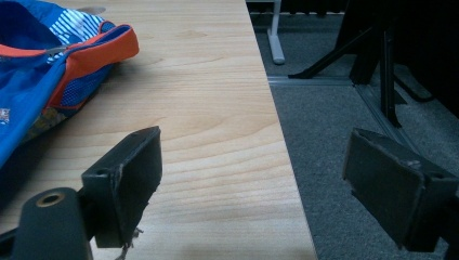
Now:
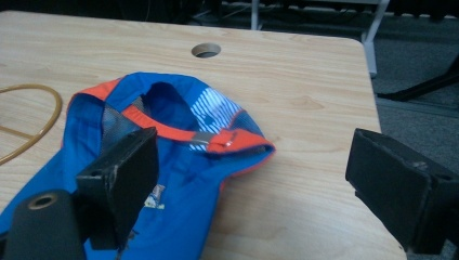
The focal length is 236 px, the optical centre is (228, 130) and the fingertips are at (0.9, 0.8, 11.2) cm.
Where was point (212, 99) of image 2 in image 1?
[74, 15]
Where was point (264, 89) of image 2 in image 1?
[150, 30]
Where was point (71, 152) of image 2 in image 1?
out of view
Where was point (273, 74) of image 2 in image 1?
[159, 20]
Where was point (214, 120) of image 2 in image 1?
[81, 39]
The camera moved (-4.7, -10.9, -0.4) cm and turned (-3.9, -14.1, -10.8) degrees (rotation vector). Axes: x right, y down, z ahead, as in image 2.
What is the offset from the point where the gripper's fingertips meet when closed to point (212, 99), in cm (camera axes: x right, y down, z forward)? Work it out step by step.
Match in image 1: (74, 15)
Lens distortion: small
Without the rotation = (74, 15) rotated by (3.9, 14.1, 10.8) degrees = (165, -12)
Shift in y = -12 - 99 = -111 px
Pixels from centre = -12 - 130 = -142 px
Depth = (focal length · move down - pixels from centre · move ahead) / shift = (236 · (-10.9) - (-142) · (-0.4)) / (-111) = (-2572.4 - 56.8) / (-111) = -2629.2 / (-111) = 23.7 cm
Right of the camera = (x - centre x) · depth / focal length = (212 - 228) · 23.7 / 236 = -1.6 cm
Down from the camera = (y - centre y) · depth / focal length = (99 - 130) · 23.7 / 236 = -3.1 cm
From the fingertips = (right, down, depth) - fingertips = (-1.6, -3.1, 23.7) - (0.9, 0.8, 11.2) = (-2.5, -3.9, 12.5) cm
Between the fingers? no
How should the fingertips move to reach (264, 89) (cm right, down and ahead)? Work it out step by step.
Match in image 1: (150, 30)
Lens distortion: small
Without the rotation = (150, 30) rotated by (3.9, 14.1, 10.8) degrees = (230, 7)
Shift in y = 7 - 89 = -82 px
Pixels from centre = 7 - 130 = -123 px
Depth = (focal length · move down - pixels from centre · move ahead) / shift = (236 · (-10.9) - (-123) · (-0.4)) / (-82) = (-2572.4 - 49.2) / (-82) = -2621.6 / (-82) = 32.0 cm
Right of the camera = (x - centre x) · depth / focal length = (264 - 228) · 32.0 / 236 = 4.9 cm
Down from the camera = (y - centre y) · depth / focal length = (89 - 130) · 32.0 / 236 = -5.6 cm
From the fingertips = (right, down, depth) - fingertips = (4.9, -5.6, 32.0) - (0.9, 0.8, 11.2) = (4.0, -6.4, 20.8) cm
Between the fingers? no
